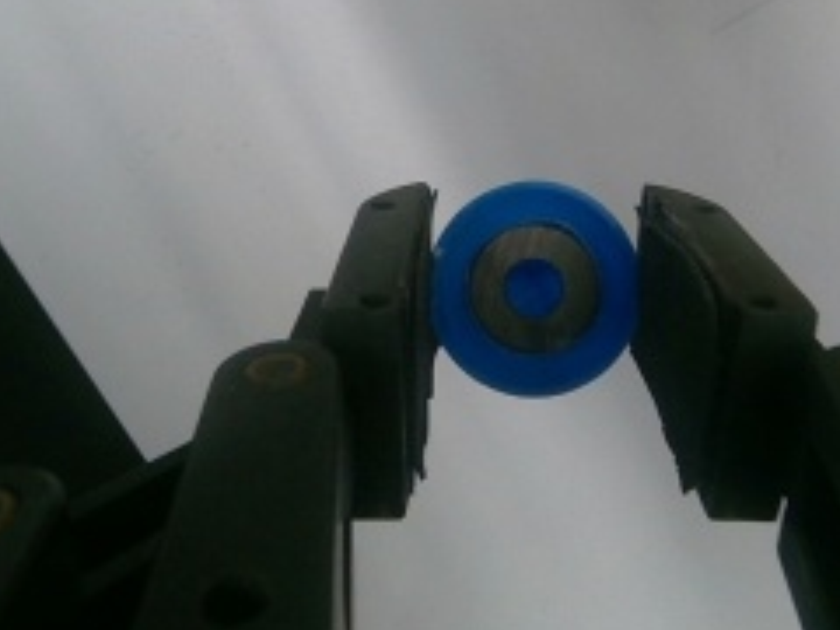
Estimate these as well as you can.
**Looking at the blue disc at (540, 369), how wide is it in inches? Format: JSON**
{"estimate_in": 0.9}

